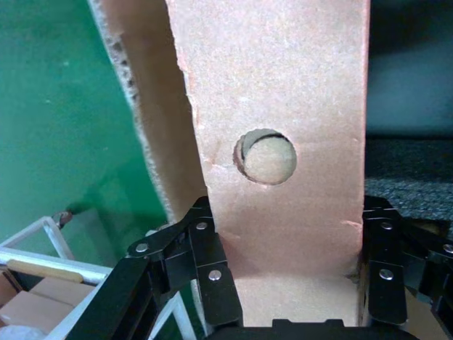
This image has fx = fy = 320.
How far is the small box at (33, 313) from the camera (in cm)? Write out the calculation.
Actual size ≈ 10.3 cm
Endpoints: (30, 326), (39, 295)
Apparent size = sqrt((39 - 30)^2 + (326 - 295)^2) = 32 px
Depth = focal length * actual size / apparent size = 320 * 10.3 / 32 = 103.0 cm
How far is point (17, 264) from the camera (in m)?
1.201
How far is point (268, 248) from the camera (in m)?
0.124
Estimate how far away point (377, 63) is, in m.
0.335
